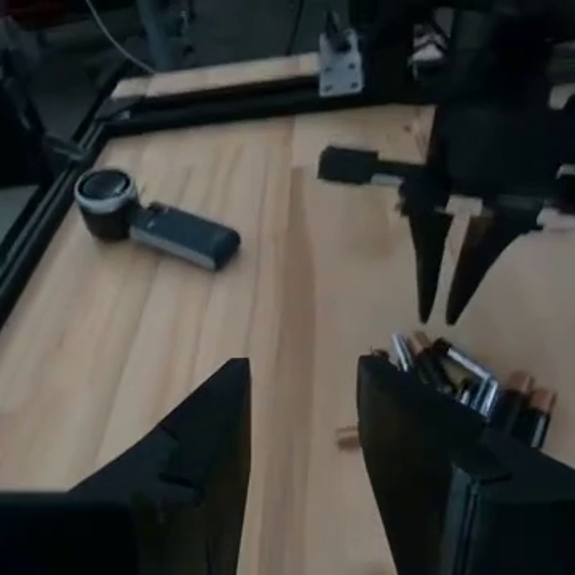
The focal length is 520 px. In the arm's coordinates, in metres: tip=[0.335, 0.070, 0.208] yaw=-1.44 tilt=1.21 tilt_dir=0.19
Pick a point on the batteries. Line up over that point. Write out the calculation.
Batteries: pixel (476, 385)
Spot straight below the gripper: below the picture
Error right in the picture: about 0.102 m
Error up in the picture: about 0.136 m
Picture right, in the arm's axes = (cos(yaw), sin(yaw)) = (cos(-1.44), sin(-1.44)) = (0.130, -0.991)
Picture up, in the arm's axes = (-sin(yaw), cos(yaw)) = (0.991, 0.130)
Move = error right * picture right + error up * picture up = 0.102 * (0.130, -0.991) + 0.136 * (0.991, 0.130) = (0.148, -0.083) m
Target = tip + move = (0.335, 0.070) + (0.148, -0.083) = (0.483, -0.013) m
Distance to move = sqrt(0.148^2 + (-0.083)^2) = 0.170 m
Lined up already (within 0.02 m)? 0.170 >= 0.02, so no
